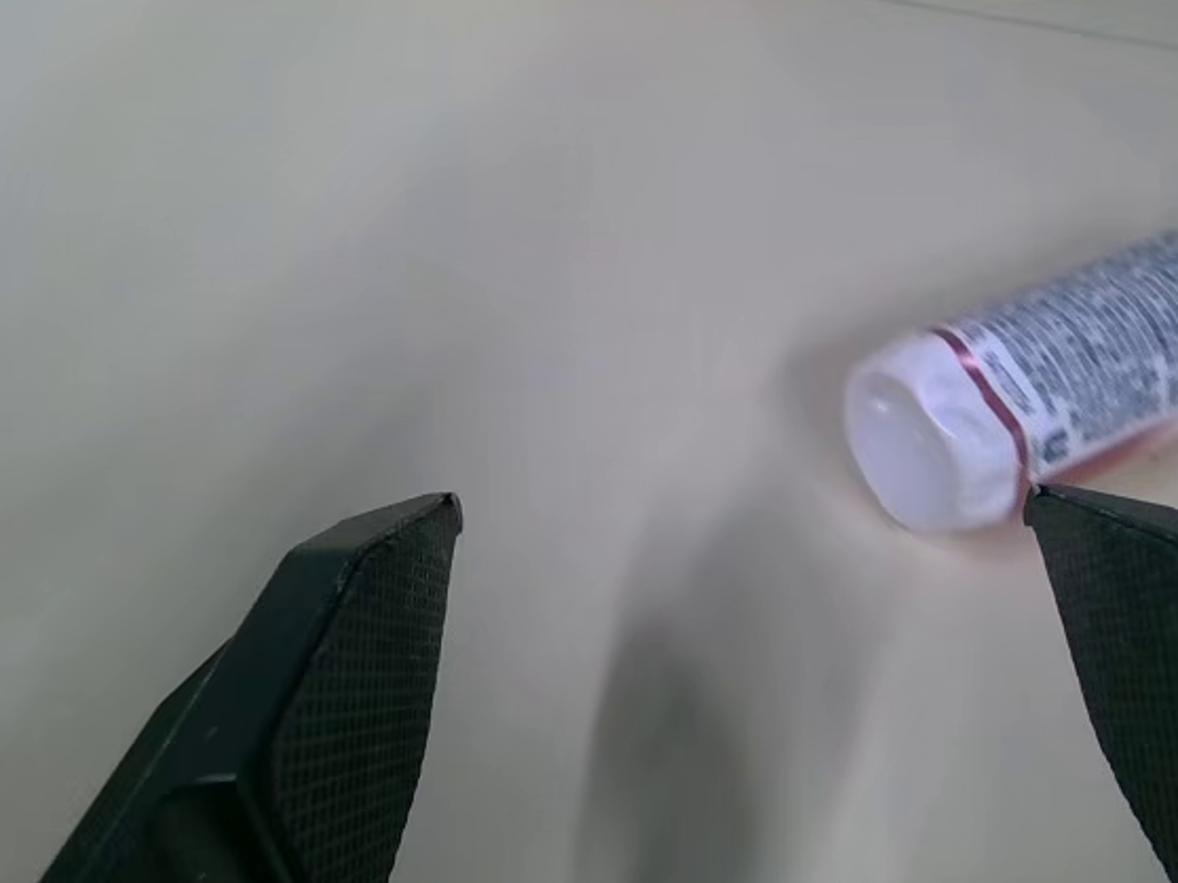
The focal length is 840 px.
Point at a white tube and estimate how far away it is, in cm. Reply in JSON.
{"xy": [1062, 383], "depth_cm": 14.8}
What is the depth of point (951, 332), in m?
0.15
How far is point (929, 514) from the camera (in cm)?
15.4
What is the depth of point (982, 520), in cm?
15.2
